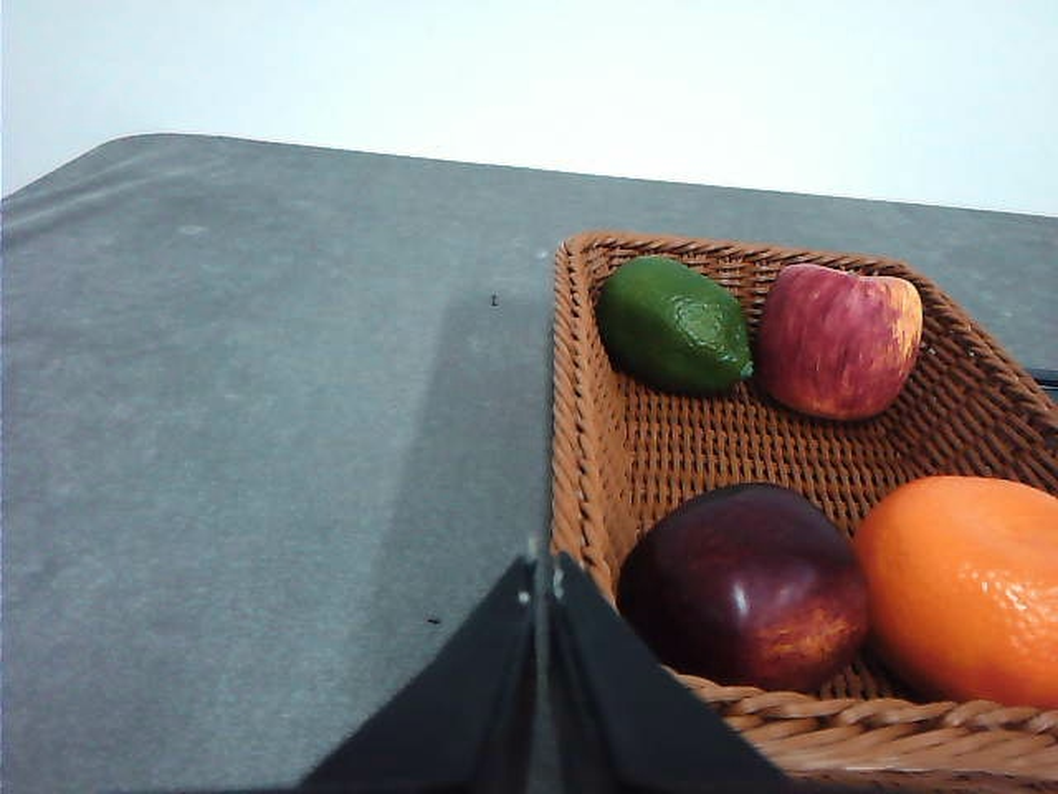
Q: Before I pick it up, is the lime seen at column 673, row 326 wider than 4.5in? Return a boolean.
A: false
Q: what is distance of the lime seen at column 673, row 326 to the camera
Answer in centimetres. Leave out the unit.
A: 34.4
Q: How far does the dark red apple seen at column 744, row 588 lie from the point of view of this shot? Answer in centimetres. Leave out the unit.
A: 19.5
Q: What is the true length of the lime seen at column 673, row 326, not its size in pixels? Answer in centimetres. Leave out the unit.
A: 8.2
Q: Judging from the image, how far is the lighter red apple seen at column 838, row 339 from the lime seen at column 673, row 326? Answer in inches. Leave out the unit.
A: 2.8
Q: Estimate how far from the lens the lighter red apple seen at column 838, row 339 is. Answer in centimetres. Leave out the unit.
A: 32.6
